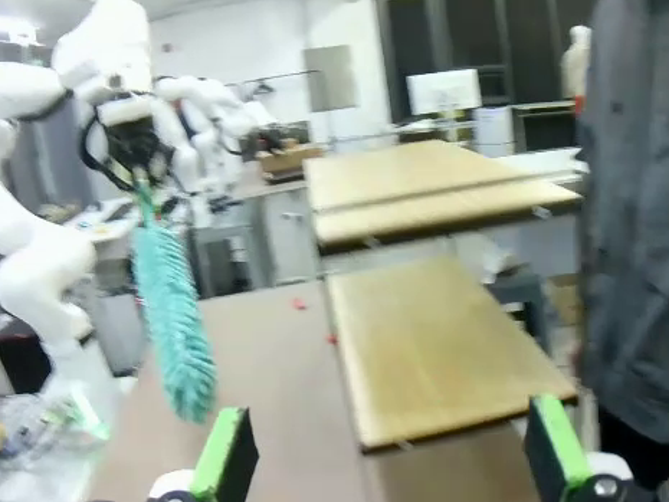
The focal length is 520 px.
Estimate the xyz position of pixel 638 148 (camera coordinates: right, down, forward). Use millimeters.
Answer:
(358, -124, 533)

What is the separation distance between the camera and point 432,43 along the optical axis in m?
6.123

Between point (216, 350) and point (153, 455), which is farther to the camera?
point (216, 350)

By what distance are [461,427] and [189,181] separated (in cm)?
240.3

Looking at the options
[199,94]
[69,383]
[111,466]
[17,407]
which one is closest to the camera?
[111,466]

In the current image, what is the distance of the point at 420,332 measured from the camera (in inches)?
22.89

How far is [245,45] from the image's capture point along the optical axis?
5682 mm

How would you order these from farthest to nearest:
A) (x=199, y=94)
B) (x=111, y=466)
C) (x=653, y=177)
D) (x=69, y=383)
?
(x=199, y=94)
(x=69, y=383)
(x=111, y=466)
(x=653, y=177)

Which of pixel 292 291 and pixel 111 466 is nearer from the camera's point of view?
pixel 111 466

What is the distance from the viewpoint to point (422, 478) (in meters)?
0.570

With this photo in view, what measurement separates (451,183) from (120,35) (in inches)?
22.23

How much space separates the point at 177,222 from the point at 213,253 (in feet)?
1.095

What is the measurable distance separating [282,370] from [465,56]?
625.2 cm

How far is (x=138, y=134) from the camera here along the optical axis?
0.730 metres

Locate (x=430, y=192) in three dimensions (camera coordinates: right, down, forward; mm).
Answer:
(84, -52, 444)

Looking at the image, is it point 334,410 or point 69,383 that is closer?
point 334,410

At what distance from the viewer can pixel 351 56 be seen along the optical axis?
5.905m

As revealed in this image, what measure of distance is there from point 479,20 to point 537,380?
663.0cm

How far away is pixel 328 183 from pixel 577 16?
7.228 metres

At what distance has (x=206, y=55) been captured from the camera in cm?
565.3

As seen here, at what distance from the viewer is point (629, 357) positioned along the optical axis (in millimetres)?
580

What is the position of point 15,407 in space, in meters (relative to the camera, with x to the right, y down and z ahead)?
(-0.805, 0.382, 1.084)

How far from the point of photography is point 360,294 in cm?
71.3
